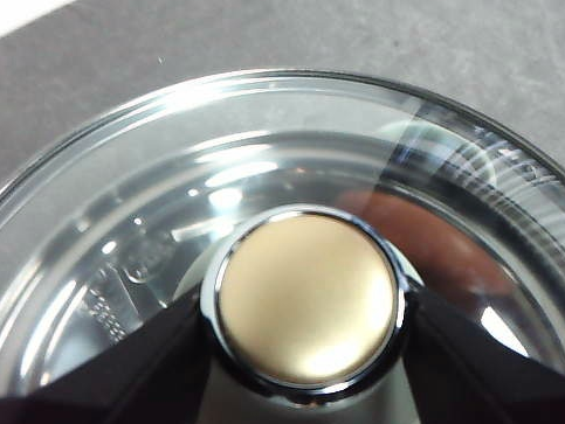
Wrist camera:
[INFO] foreground pick, the surface at 166,183 vs the surface at 295,9: the surface at 166,183
[INFO] depth to the surface at 98,106: 18 in
[INFO] viewer distance to the surface at 426,111: 8 in
[INFO] the surface at 39,294 compared to the surface at 160,349, nearer: the surface at 160,349
[INFO] camera-to-surface at 202,382 distance: 5 in
